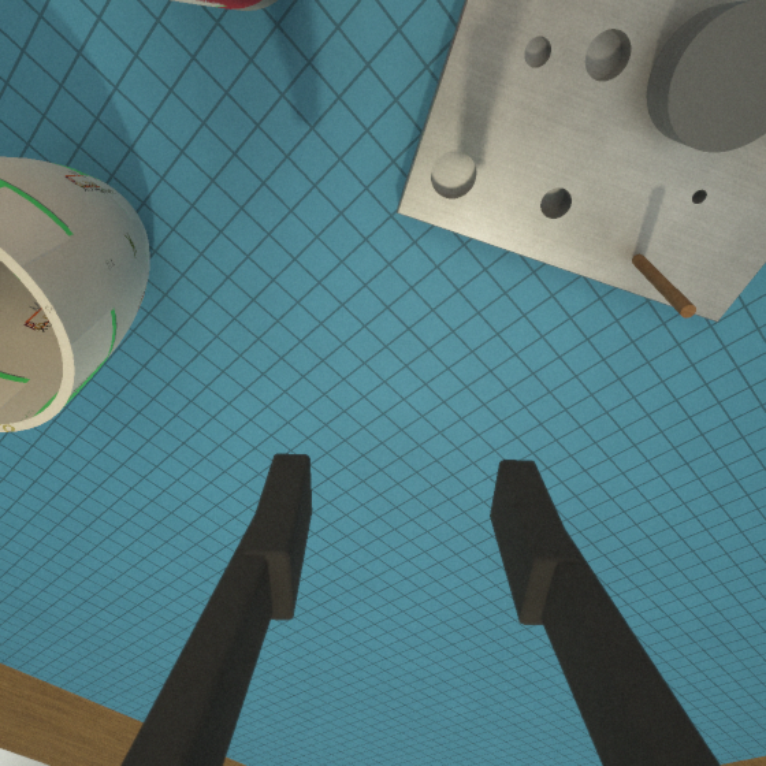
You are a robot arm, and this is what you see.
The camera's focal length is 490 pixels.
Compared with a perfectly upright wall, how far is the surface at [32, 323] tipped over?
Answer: 12 deg
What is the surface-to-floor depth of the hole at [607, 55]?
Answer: 1 cm
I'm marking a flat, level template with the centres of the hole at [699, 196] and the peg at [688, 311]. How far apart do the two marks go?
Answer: 3 cm
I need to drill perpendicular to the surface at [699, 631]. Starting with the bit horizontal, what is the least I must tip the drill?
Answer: 90 deg
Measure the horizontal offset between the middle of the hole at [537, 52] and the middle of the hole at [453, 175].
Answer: 4 cm
